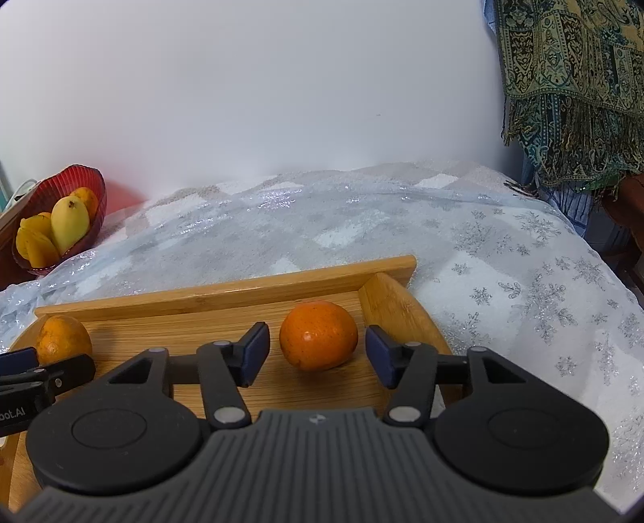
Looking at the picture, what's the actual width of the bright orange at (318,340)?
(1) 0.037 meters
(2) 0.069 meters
1
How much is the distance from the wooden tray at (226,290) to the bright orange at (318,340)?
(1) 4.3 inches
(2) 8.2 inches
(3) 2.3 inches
1
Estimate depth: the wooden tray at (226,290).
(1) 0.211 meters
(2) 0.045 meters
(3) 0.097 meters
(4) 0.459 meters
1
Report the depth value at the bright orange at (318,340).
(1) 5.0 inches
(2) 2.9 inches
1
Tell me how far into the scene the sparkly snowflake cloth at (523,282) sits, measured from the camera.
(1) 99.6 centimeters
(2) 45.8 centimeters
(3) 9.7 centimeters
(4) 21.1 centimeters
4
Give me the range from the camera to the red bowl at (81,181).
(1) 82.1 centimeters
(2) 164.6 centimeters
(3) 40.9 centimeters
3
